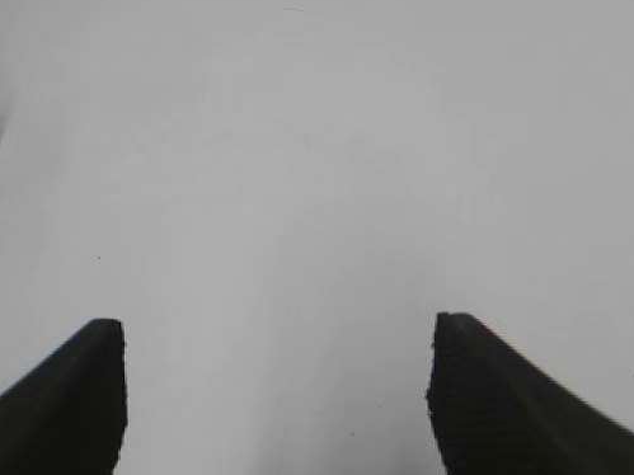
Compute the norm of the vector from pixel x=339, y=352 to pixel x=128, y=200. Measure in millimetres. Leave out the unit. 186
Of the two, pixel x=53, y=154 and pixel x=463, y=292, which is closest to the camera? pixel x=463, y=292
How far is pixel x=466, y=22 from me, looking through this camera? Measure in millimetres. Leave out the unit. 554
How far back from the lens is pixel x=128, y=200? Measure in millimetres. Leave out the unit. 435
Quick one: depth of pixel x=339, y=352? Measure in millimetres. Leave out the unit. 369
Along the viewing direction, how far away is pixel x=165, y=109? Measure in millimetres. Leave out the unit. 488
